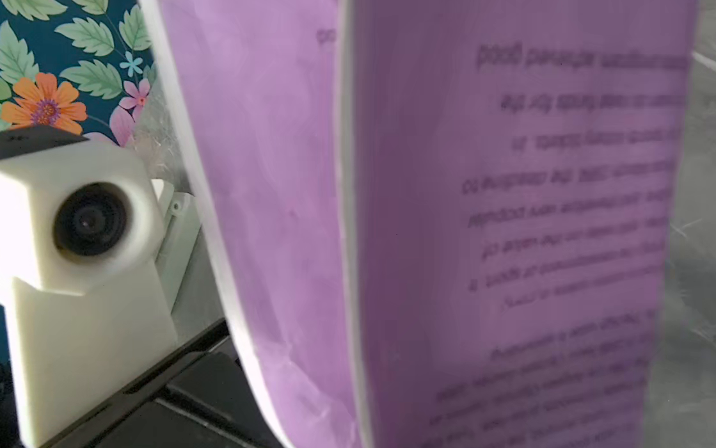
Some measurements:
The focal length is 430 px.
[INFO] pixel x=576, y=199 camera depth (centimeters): 8
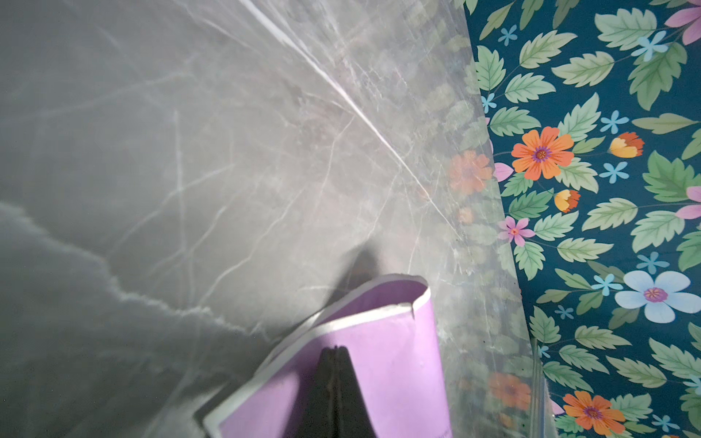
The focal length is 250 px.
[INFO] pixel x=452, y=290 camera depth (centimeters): 20
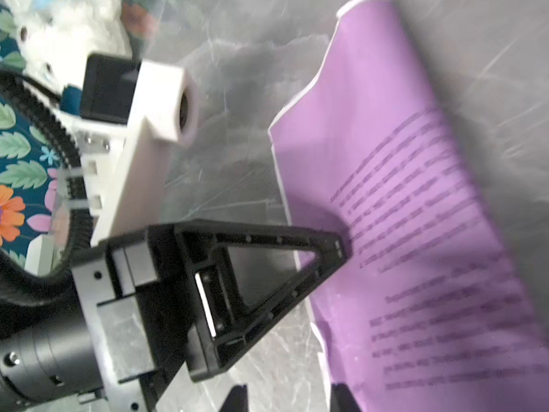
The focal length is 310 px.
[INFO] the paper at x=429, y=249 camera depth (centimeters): 13
